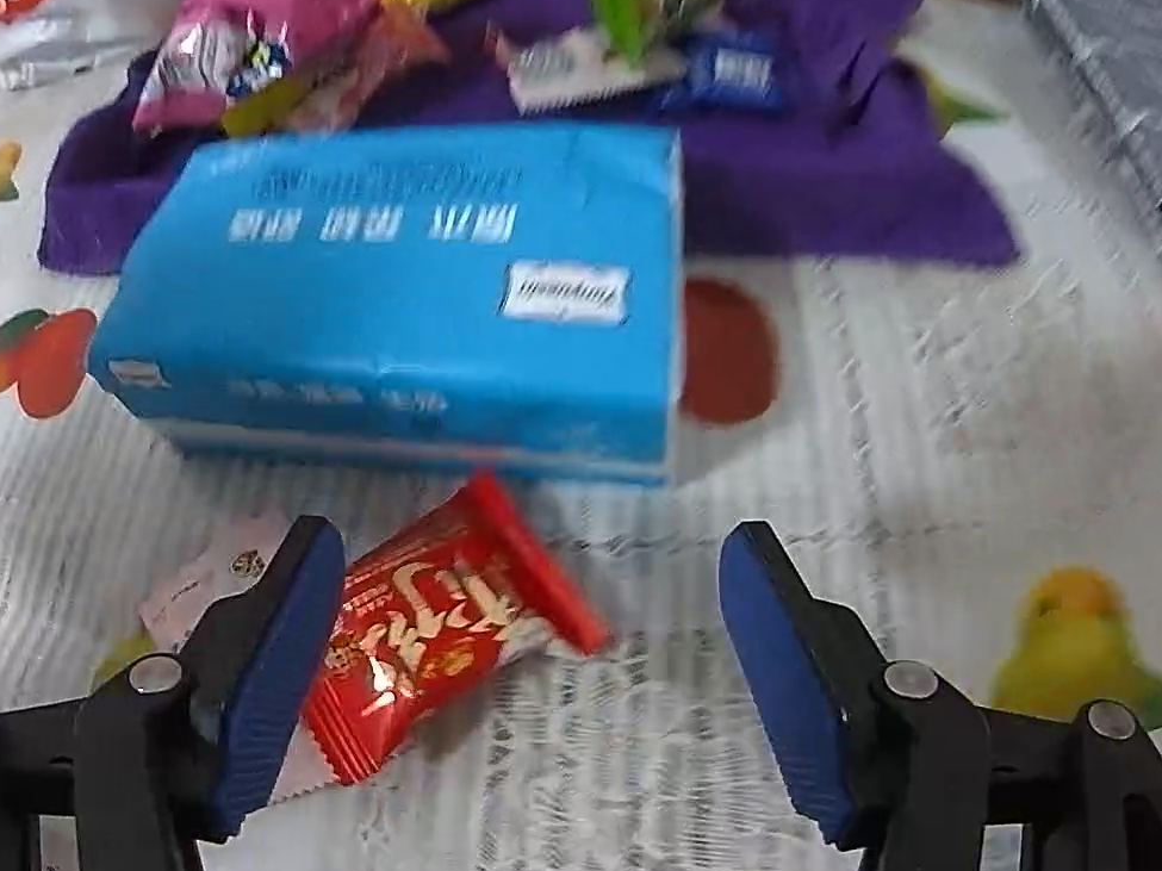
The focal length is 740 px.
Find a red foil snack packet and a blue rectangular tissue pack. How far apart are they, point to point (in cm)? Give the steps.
Red foil snack packet: at (458, 590), depth ≈ 16.0 cm
Blue rectangular tissue pack: at (432, 294), depth ≈ 16.3 cm
Difference across the image ≈ 6.7 cm
Depth difference = 16.3 - 16.0 = 0.3 cm
Total distance = √(difference across the image² + depth difference²) = √(6.7² + 0.3²) = 6.7 cm
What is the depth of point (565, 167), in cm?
18.1
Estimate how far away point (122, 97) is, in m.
0.295
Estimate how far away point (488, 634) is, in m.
0.154
